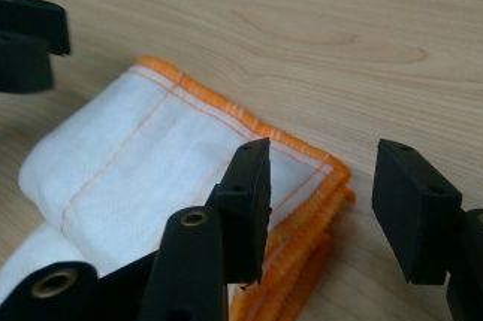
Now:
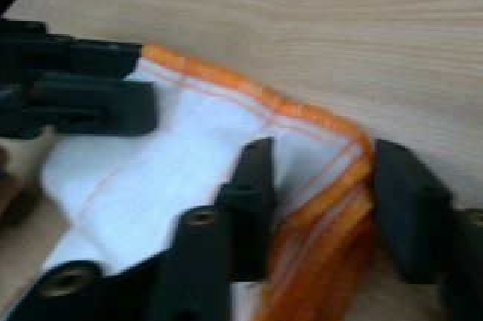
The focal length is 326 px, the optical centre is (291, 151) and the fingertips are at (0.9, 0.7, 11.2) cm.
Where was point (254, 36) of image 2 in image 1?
[235, 66]
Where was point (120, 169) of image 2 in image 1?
[106, 172]
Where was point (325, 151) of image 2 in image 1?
[301, 170]
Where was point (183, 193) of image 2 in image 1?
[170, 198]
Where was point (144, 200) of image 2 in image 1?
[131, 203]
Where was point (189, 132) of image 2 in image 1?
[176, 141]
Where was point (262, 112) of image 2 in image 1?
[242, 132]
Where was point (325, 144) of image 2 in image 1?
[300, 164]
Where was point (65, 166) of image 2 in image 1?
[43, 166]
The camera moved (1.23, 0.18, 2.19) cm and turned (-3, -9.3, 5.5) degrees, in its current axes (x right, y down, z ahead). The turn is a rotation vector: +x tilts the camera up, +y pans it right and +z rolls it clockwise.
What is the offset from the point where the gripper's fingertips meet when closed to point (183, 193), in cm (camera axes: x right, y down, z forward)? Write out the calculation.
In image 1: (170, 198)
Lens distortion: small
Corrected for the turn = (170, 198) rotated by (3, 9.3, -5.5) degrees = (232, 187)
Parallax in x = 232 - 183 = 49 px
Pixels from centre = 232 - 291 = -59 px
Depth = (focal length × move right - pixels from centre × move ahead) / parallax = (326 × 1.23 - (-59) × 2.19) / 49 = (400.98 - (-129.21)) / 49 = 530.19 / 49 = 10.8 cm
Right of the camera = (x - centre x) × depth / focal length = (183 - 291) × 10.8 / 326 = -3.6 cm
Down from the camera = (y - centre y) × depth / focal length = (193 - 151) × 10.8 / 326 = 1.4 cm
Offset = (right, down, depth) - fingertips = (-3.6, 1.4, 10.8) - (0.9, 0.7, 11.2) = (-4.5, 0.7, -0.4) cm
Would the fingertips close on that exact spot? maybe
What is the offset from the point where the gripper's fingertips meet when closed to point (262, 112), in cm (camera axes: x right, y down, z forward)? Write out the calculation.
In image 1: (242, 132)
Lens distortion: small
Corrected for the turn = (242, 132) rotated by (3, 9.3, -5.5) degrees = (293, 117)
Parallax in x = 293 - 262 = 31 px
Pixels from centre = 293 - 291 = 2 px
Depth = (focal length × move right - pixels from centre × move ahead) / parallax = (326 × 1.23 - 2 × 2.19) / 31 = (400.98 - 4.38) / 31 = 396.6 / 31 = 12.8 cm
Right of the camera = (x - centre x) × depth / focal length = (262 - 291) × 12.8 / 326 = -1.1 cm
Down from the camera = (y - centre y) × depth / focal length = (112 - 151) × 12.8 / 326 = -1.5 cm
Offset = (right, down, depth) - fingertips = (-1.1, -1.5, 12.8) - (0.9, 0.7, 11.2) = (-2.0, -2.2, 1.6) cm
Would the fingertips close on that exact spot? no
